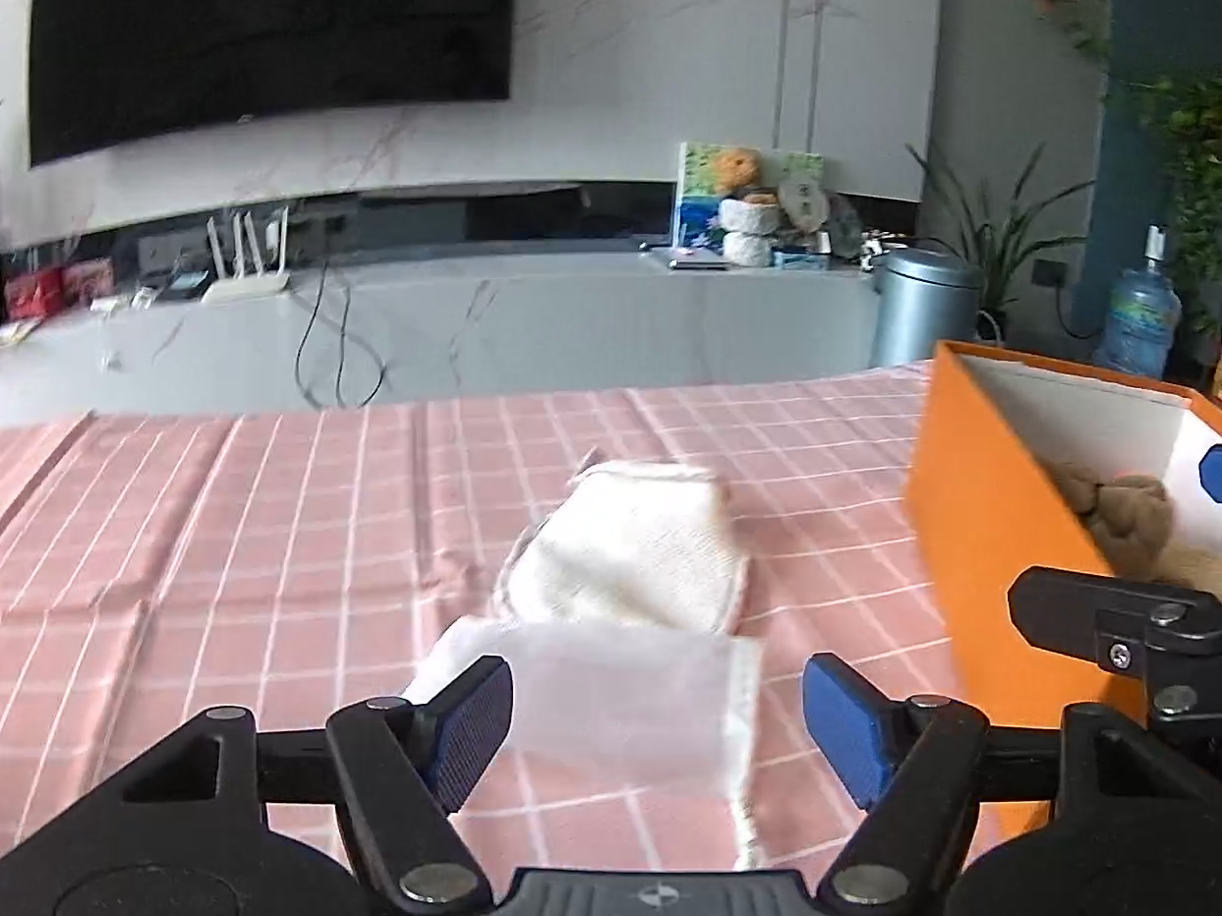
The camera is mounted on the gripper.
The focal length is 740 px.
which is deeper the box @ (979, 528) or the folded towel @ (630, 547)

Measured from the camera, the farther of the box @ (979, 528) and the folded towel @ (630, 547) is the folded towel.

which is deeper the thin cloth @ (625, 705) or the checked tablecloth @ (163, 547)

Measured from the camera, the farther of the thin cloth @ (625, 705) and the checked tablecloth @ (163, 547) is the checked tablecloth.

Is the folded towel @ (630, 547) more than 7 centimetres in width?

Yep

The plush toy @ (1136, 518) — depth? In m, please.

The depth of the plush toy @ (1136, 518) is 0.313 metres.

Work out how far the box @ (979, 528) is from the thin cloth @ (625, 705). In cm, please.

A straight line from the box @ (979, 528) to the thin cloth @ (625, 705) would be 19.0 centimetres long.

